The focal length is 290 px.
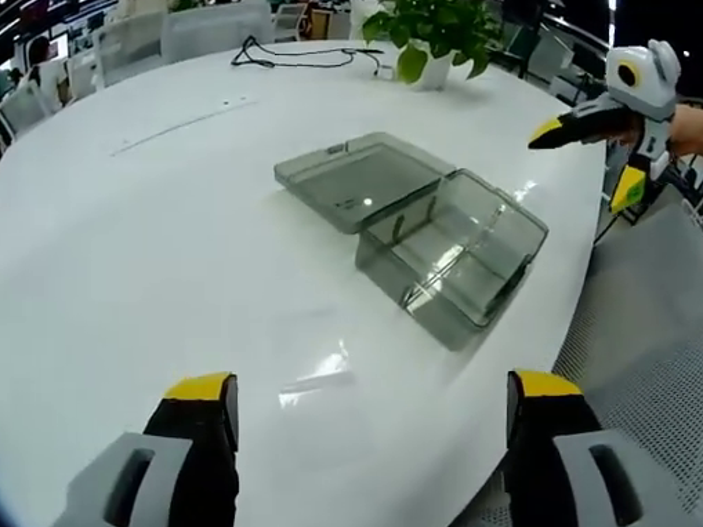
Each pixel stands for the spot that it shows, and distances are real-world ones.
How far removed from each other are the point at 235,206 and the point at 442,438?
265 millimetres

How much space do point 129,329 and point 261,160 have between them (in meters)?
0.237

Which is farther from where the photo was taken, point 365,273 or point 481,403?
point 365,273

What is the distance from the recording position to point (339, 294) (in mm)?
221

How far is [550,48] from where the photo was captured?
3.209m

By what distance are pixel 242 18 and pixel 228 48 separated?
145mm

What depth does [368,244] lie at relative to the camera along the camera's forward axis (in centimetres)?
20.8

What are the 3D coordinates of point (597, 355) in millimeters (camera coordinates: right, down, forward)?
(225, 91, 188)

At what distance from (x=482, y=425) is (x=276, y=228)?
232 millimetres

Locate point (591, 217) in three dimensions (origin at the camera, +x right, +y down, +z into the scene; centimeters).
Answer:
(39.9, -7.2, 35.8)

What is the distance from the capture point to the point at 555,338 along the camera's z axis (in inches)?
8.32

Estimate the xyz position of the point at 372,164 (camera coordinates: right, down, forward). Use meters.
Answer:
(0.022, -0.106, 0.300)

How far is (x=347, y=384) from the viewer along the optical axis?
0.585 ft

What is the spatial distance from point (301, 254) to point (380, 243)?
7.6cm

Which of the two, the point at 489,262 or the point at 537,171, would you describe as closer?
the point at 489,262

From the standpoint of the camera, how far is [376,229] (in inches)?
9.05

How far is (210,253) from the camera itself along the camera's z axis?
22.9 centimetres

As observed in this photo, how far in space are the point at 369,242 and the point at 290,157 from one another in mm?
190

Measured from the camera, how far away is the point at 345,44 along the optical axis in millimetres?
913

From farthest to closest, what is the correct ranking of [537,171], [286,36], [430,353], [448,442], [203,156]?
[286,36] → [537,171] → [203,156] → [430,353] → [448,442]

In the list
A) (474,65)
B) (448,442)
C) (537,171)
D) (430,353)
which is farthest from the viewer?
(474,65)

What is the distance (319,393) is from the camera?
0.172 metres

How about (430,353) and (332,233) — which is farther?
(332,233)
